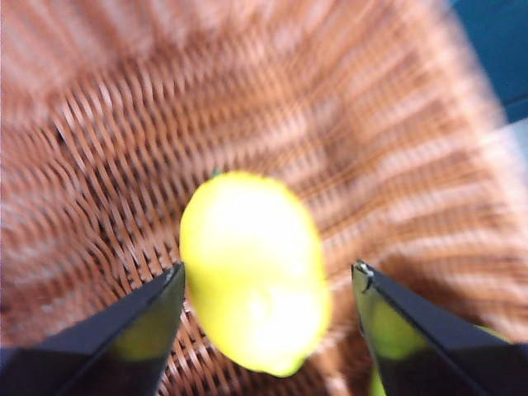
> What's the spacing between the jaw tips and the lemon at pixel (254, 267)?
0.006 m
